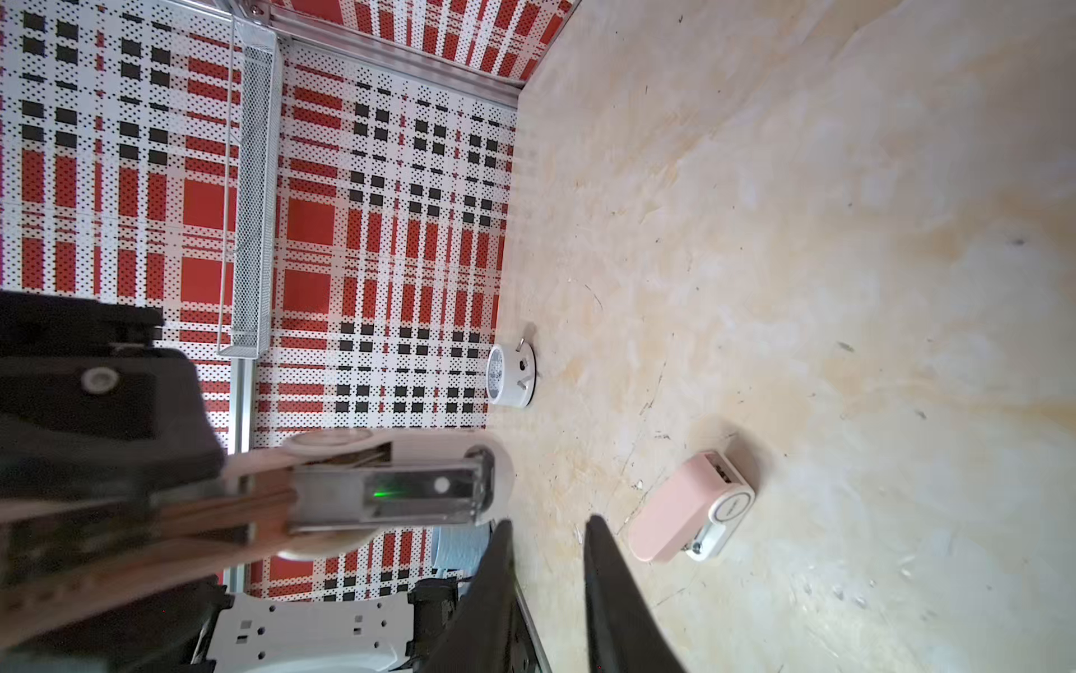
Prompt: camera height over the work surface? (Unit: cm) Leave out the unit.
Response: 17.9

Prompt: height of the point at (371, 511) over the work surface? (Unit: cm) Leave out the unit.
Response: 18.2

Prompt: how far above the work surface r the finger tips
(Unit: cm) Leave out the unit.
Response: 14.1

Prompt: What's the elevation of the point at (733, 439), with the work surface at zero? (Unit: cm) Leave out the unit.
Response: 0.0

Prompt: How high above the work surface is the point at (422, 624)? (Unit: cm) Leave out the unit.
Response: 12.9

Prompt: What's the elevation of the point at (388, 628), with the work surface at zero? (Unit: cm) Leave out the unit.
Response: 16.5

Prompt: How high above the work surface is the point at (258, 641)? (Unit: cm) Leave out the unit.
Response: 27.5

